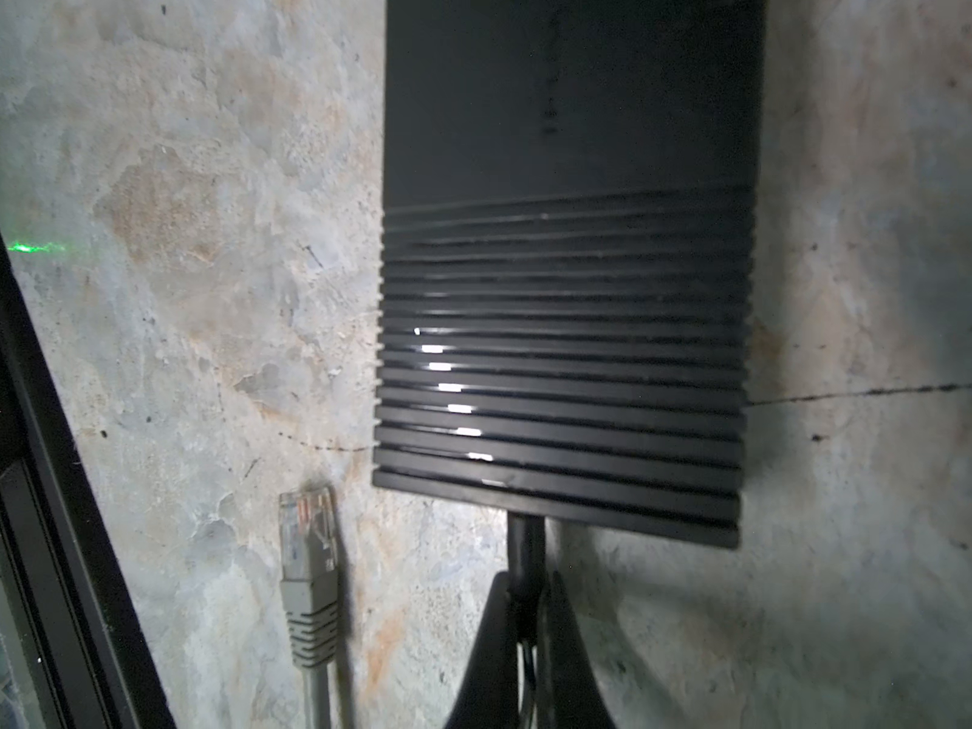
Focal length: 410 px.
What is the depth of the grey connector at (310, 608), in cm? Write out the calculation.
Real size ≈ 1.4 cm
Opposite edges: (284, 609), (337, 608)
Size in pixels = √((337 − 284)² + (609 − 608)²) = 53 px
Depth = focal length × real size / size in pixels = 410 × 1.4 / 53 = 10.8 cm
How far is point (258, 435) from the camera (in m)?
0.127
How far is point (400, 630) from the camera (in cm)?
11.2
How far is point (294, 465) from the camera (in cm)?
12.3
